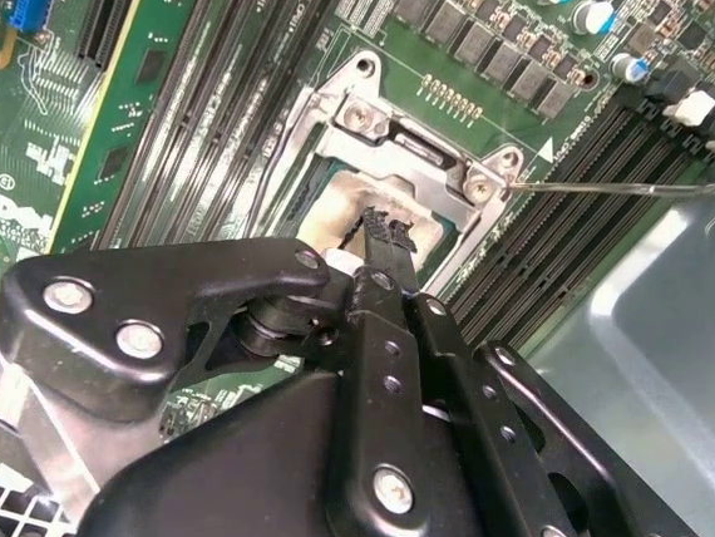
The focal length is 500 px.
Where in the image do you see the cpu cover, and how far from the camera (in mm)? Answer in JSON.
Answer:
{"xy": [408, 133], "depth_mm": 156}

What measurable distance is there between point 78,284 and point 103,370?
1.6 centimetres

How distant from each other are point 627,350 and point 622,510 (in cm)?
9.9

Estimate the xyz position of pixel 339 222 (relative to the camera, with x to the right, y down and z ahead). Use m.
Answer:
(-0.006, -0.015, 0.165)

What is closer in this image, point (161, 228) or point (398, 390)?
point (398, 390)

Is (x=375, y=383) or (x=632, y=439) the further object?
(x=632, y=439)

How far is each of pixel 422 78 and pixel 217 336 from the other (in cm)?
10.0

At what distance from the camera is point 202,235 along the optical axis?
169mm

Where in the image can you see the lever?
[621, 188]

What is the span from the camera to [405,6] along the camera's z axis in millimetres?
133

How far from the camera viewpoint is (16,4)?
0.406 ft

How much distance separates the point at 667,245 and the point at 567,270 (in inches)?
1.37

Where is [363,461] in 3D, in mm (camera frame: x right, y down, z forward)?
(1, 25, 63)

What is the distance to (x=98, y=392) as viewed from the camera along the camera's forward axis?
62mm

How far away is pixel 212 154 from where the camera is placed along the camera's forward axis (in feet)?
0.510

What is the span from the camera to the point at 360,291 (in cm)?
11.4

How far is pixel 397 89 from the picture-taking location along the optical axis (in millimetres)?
151

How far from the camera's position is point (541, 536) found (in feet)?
0.215

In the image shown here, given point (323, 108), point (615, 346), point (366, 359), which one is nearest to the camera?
point (366, 359)
